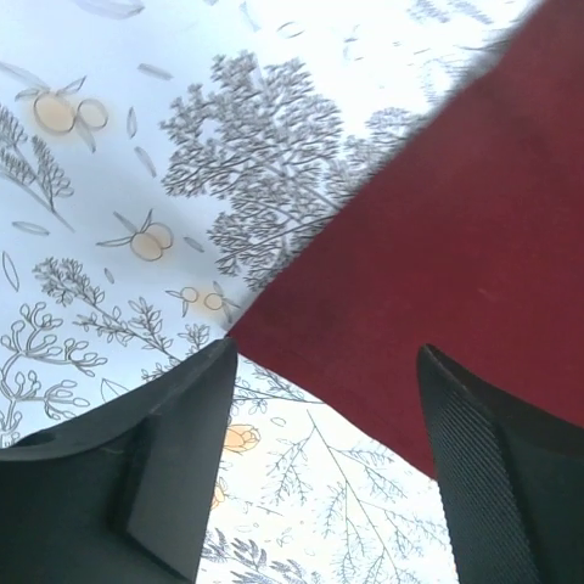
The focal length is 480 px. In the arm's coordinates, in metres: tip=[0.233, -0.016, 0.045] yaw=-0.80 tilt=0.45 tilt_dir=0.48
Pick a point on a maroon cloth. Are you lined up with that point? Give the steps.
Maroon cloth: at (539, 237)
Where the gripper would land: (310, 304)
Error right in the image ≈ 0.085 m
Error up in the image ≈ 0.025 m
Image right, in the arm's axes = (cos(yaw), sin(yaw)) = (cos(-0.80), sin(-0.80)) = (0.697, -0.717)
Image up, in the arm's axes = (-sin(yaw), cos(yaw)) = (0.717, 0.697)
Move = error right · image right + error up · image up = 0.085 · (0.697, -0.717) + 0.025 · (0.717, 0.697) = (0.077, -0.044) m
Target = tip + move = (0.233, -0.016) + (0.077, -0.044) = (0.310, -0.060) m
Length of the move = √(0.077² + (-0.044)²) = 0.089 m
Lined up (within 0.02 m)? 0.089 ≥ 0.02, so no
